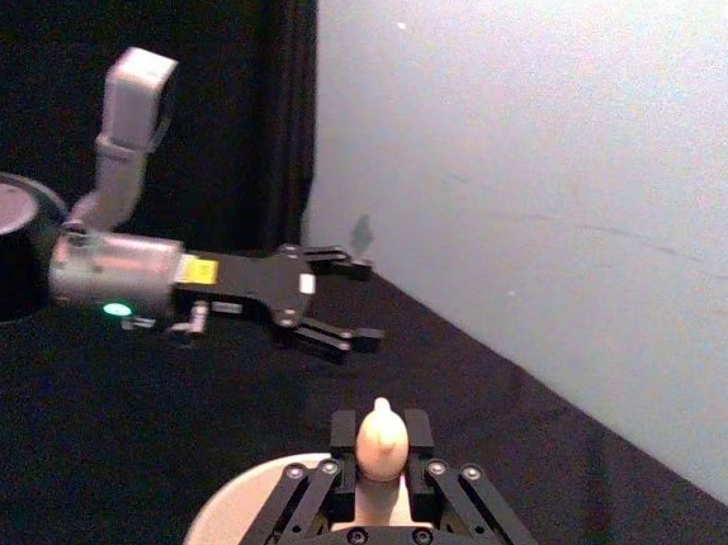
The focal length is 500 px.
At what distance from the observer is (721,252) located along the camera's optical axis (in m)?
0.385

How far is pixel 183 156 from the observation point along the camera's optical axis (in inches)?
35.51

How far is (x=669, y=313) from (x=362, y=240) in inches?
20.07

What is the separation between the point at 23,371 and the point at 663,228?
0.587m

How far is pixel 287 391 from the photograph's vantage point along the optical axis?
481mm

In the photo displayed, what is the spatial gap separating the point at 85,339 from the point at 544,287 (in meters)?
0.495

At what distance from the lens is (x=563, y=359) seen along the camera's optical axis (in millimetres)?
517

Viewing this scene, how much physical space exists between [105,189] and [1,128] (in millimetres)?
644

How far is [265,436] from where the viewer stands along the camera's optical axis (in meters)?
0.418

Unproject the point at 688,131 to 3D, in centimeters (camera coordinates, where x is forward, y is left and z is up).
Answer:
(39.8, -25.8, 11.3)

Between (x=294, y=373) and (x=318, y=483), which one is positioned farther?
(x=294, y=373)

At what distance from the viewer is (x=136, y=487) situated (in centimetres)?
35.2

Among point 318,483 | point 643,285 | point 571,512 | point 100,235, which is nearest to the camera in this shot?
point 318,483

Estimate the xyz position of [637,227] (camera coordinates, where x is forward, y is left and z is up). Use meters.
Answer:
(0.440, -0.240, 0.040)

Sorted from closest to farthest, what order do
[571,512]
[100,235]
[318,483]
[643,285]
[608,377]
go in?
[318,483] → [100,235] → [571,512] → [643,285] → [608,377]

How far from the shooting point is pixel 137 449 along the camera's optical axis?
15.23 inches

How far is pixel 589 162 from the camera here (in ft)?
1.556

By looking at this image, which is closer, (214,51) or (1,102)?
(1,102)

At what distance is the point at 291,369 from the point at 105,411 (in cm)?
17.3

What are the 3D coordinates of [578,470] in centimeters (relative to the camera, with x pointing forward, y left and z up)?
(40.6, -17.4, -16.1)

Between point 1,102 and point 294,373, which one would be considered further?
point 1,102

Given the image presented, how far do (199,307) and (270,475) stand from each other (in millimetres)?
124

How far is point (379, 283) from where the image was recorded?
765mm
